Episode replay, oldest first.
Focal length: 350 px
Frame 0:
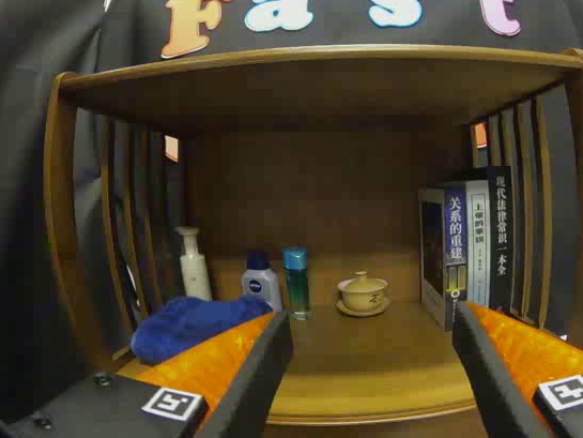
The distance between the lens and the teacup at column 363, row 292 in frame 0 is 53.6 cm.
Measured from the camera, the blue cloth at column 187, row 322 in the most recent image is 44.3 cm away.
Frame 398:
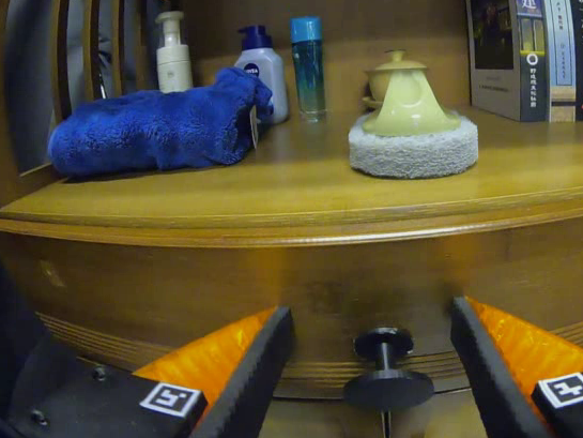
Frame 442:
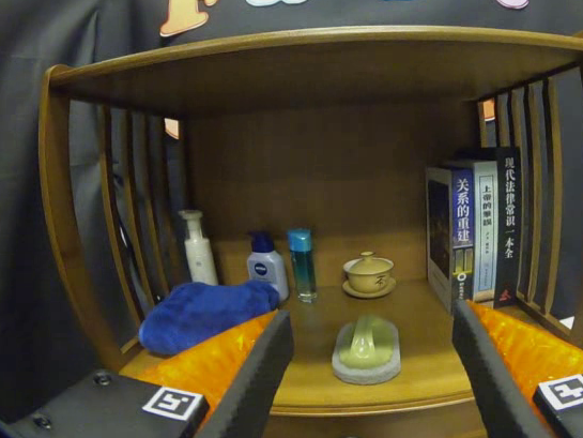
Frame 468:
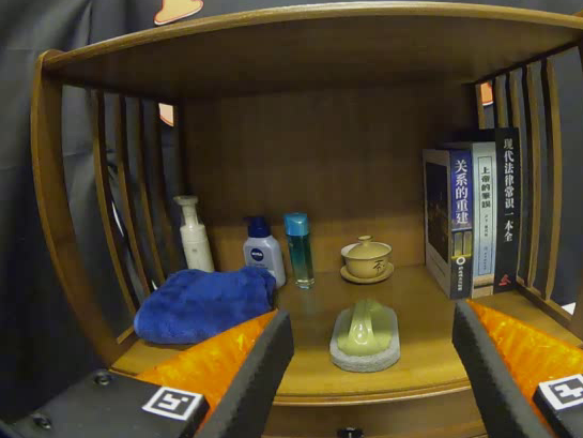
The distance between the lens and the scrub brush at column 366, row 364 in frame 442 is 33.4 cm.
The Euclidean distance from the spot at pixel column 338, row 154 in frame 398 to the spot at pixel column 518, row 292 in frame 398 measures 15.1 cm.
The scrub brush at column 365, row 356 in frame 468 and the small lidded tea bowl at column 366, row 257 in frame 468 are 22.7 cm apart.
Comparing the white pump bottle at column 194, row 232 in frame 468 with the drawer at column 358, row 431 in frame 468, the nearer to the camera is the drawer.
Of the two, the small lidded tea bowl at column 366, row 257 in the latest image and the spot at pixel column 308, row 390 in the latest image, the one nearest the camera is the spot at pixel column 308, row 390 in the latest image.
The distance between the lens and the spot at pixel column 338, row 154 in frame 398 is 23.1 cm.
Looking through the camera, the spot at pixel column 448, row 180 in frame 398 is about 15.7 cm away.
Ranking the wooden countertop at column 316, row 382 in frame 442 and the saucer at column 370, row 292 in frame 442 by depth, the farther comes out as the saucer.
